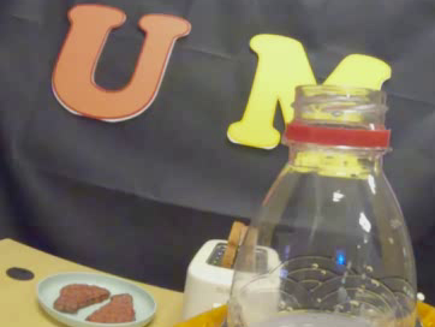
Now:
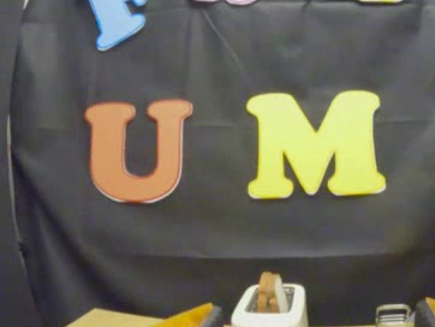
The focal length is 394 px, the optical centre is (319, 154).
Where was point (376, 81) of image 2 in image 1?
[391, 52]
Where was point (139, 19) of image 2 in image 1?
out of view
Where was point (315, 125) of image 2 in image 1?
[319, 79]
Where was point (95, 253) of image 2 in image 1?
[26, 168]
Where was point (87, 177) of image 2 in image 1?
[46, 78]
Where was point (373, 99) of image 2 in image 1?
[384, 69]
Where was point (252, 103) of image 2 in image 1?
[257, 41]
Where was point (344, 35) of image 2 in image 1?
[370, 0]
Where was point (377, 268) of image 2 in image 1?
hidden
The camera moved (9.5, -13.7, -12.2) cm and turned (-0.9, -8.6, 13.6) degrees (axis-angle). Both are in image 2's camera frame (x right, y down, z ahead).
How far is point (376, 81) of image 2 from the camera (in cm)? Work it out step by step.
In image 1: (391, 52)
Lens distortion: too large to triangulate
Estimated depth ≈ 103.3 cm
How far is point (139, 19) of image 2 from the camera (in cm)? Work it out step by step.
In image 1: out of view, so can't triangulate
Estimated depth ≈ 104.4 cm
